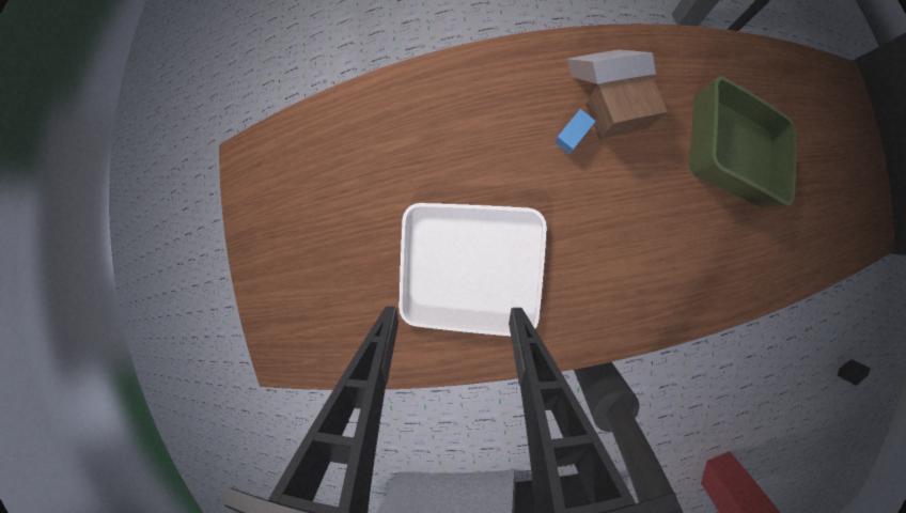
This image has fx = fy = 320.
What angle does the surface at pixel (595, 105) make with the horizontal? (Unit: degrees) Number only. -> 90
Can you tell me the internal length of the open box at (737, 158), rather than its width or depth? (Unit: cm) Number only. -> 20
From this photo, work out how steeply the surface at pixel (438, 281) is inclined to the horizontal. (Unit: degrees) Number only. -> 0
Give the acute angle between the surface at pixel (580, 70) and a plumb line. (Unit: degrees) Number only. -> 0
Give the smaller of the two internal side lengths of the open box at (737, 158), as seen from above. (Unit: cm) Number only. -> 16
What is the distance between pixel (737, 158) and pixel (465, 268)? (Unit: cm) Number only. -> 56
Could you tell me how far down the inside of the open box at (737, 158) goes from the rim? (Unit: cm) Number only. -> 7
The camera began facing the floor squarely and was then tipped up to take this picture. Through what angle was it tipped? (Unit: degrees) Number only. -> 11
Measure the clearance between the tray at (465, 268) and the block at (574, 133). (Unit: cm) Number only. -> 11
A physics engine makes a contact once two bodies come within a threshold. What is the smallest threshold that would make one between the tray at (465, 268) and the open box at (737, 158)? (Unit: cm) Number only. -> 29
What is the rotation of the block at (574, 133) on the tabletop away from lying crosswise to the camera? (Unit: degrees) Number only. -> 50
